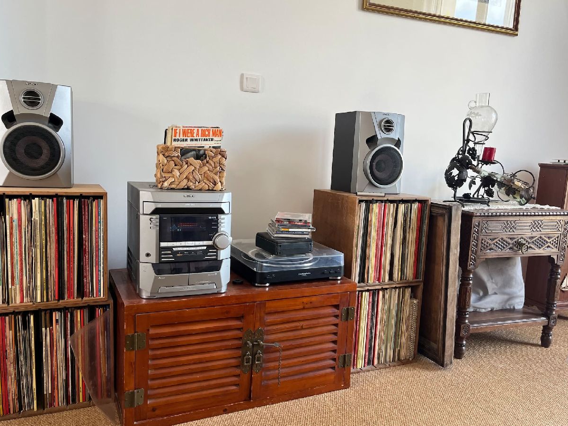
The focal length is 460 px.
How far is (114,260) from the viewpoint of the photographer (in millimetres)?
1999

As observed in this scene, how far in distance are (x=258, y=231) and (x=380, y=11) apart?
1.28 metres

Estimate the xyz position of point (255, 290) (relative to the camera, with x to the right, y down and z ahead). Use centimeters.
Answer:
(-11, 29, 170)

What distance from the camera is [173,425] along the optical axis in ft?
5.23

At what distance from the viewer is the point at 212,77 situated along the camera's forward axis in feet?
6.72

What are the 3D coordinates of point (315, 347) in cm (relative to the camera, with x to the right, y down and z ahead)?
(12, 53, 181)

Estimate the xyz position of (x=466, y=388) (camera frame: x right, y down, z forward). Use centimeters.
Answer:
(77, 75, 194)

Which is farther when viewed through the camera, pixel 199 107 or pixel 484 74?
pixel 484 74

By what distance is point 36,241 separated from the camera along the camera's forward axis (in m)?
1.51

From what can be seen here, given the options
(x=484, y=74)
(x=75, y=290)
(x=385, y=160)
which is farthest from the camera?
(x=484, y=74)

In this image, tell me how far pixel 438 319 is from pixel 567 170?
129cm

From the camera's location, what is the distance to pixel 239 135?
2135mm

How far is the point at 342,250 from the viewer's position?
204cm

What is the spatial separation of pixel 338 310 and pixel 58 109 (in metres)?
1.27

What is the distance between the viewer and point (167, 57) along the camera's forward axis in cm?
196

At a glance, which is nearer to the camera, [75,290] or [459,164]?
[75,290]

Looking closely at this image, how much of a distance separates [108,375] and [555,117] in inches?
116

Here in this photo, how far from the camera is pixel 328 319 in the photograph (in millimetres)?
1824

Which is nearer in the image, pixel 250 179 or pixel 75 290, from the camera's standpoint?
pixel 75 290

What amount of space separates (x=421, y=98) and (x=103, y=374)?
205cm

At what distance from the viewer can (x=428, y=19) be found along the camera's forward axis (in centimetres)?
244

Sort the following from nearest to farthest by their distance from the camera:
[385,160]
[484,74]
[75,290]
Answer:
[75,290] → [385,160] → [484,74]

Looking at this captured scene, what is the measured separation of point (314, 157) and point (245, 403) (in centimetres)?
120
